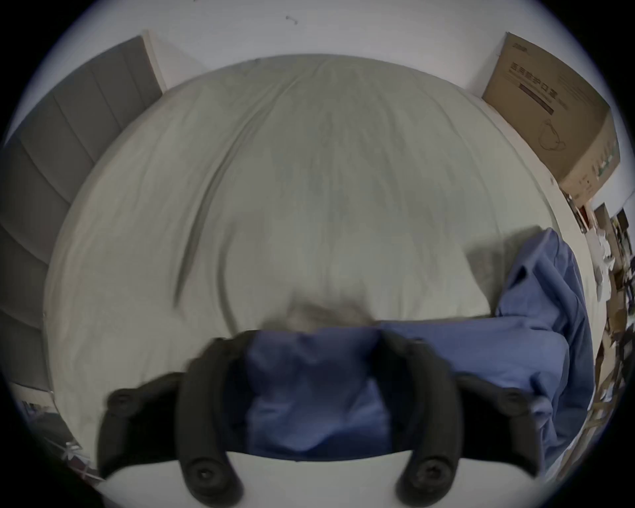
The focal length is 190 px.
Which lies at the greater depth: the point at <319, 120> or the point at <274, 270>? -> The point at <319, 120>
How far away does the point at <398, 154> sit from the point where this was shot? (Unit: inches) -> 5.9 inches
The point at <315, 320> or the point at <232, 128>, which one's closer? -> The point at <315, 320>
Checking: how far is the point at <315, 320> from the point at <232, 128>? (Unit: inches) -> 8.5 inches
